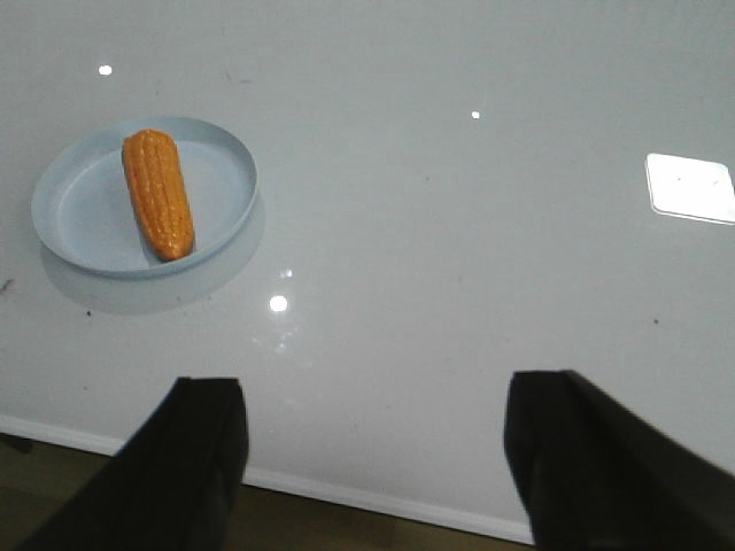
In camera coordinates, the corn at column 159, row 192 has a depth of 45.9 cm.
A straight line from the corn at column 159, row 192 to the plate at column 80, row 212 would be 8.8 cm long.
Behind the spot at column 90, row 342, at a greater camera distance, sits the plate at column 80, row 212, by 7.7 cm.
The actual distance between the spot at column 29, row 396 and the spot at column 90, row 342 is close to 5.1 cm.
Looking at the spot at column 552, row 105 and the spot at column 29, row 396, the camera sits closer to the spot at column 29, row 396.
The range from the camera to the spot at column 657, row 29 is 70.8 cm.
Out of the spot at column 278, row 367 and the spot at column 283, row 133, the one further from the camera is the spot at column 283, row 133.
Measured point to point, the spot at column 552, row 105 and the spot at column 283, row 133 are 28.8 cm apart.
